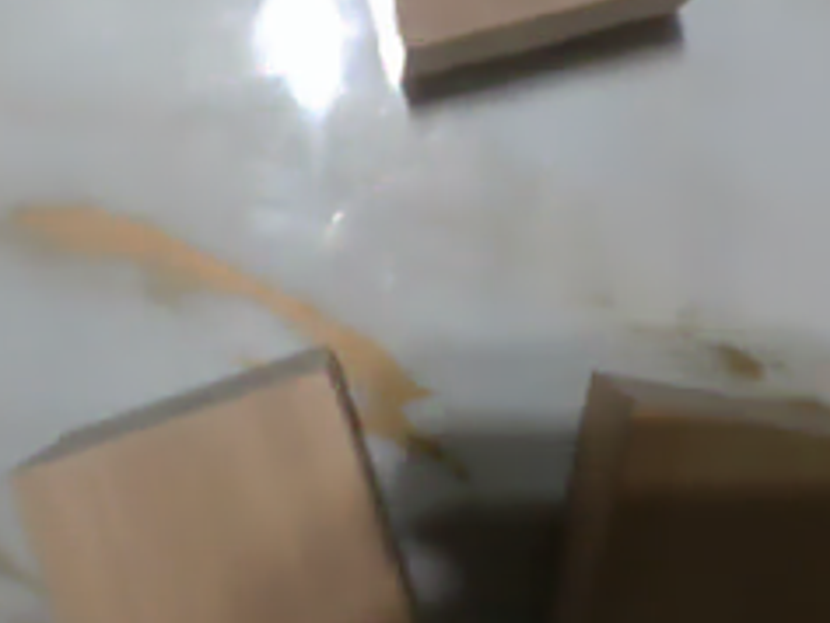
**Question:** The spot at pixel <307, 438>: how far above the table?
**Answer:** Around 2.2 inches.

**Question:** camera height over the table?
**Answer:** Around 13.2 inches.

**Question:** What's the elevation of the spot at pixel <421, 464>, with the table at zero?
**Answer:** Around 0.0 inches.

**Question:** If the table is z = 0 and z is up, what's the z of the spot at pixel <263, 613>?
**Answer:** Around 2.3 inches.

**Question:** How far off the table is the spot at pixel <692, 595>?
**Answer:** Around 2.5 inches.

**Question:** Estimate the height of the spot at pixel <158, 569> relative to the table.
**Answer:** Around 2.3 inches.

